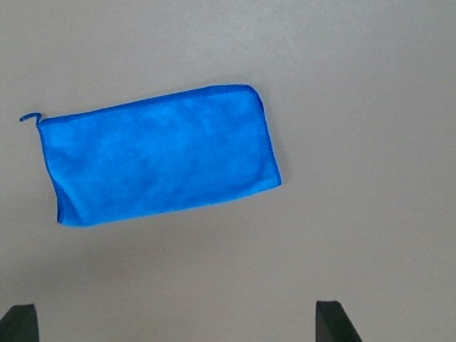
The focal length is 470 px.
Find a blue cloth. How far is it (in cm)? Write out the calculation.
Position in the image: (190, 149)
Opposite edges: (48, 171), (267, 134)
Size in the image = √((267 - 48)² + (171 - 134)²) = 222 px
Real size ≈ 28.9 cm
Depth = focal length · real size / size in the image = 470 · 28.9 / 222 = 61.2 cm
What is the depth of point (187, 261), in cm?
63.3
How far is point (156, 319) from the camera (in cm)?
64.2
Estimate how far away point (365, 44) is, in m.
0.602
